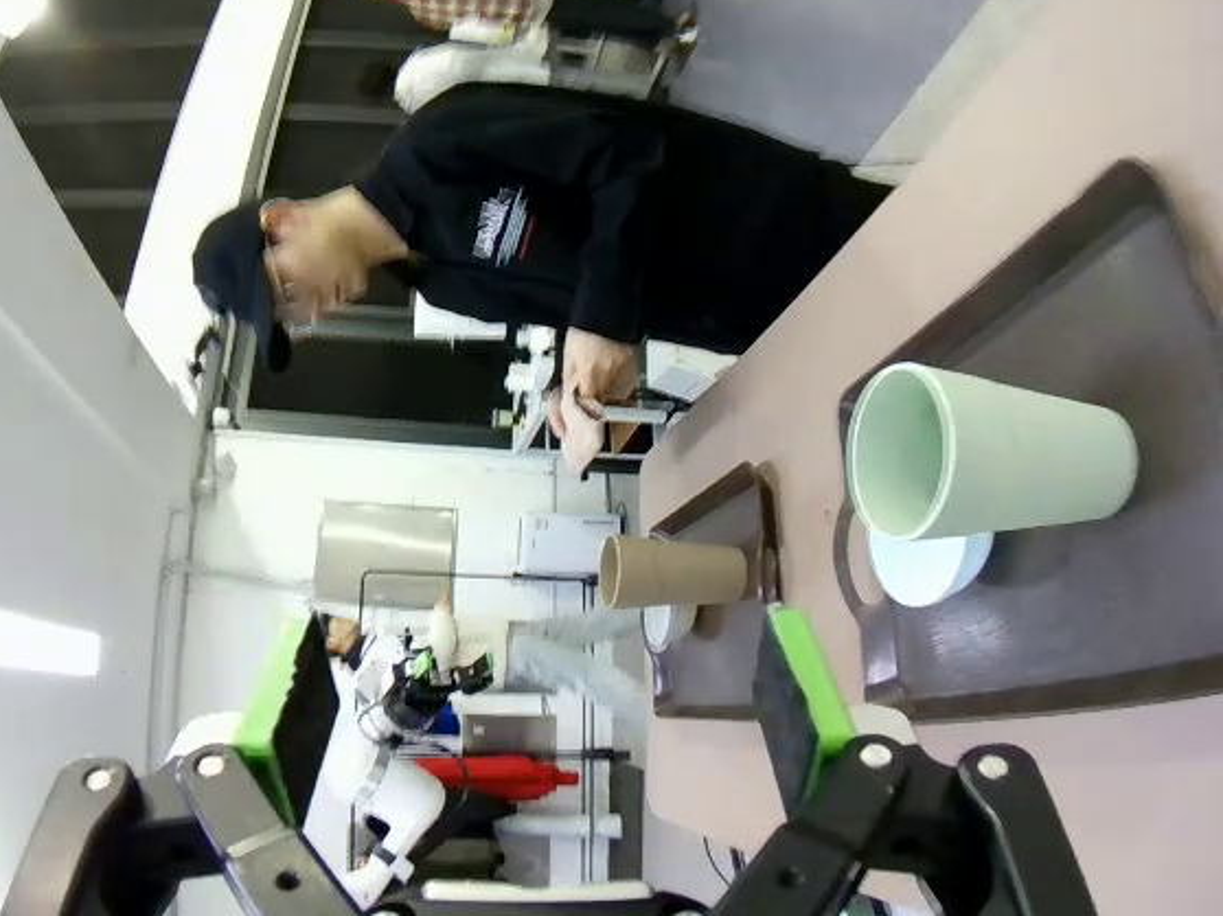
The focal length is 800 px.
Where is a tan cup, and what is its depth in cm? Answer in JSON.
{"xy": [641, 570], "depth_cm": 83.5}
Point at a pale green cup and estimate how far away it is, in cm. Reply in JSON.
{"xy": [956, 454], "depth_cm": 31.2}
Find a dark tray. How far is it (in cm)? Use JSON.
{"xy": [1099, 614], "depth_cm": 37.0}
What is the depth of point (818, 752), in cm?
9.9
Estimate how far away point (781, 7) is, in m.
2.635
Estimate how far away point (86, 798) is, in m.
0.083
